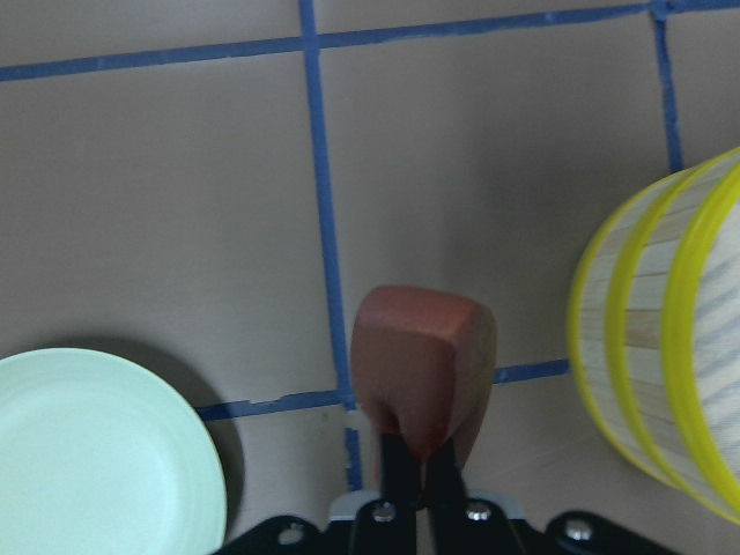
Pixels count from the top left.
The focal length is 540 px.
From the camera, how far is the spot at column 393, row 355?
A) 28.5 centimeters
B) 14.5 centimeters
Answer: B)
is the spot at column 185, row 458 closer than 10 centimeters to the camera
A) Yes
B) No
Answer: B)
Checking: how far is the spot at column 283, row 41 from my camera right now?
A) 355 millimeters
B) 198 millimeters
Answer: A)
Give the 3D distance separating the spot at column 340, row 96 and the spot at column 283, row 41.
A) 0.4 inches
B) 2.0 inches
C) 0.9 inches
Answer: B)
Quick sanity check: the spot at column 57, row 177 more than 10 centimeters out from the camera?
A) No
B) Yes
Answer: B)
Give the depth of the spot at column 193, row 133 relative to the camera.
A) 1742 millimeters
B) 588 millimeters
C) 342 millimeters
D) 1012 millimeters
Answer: C)
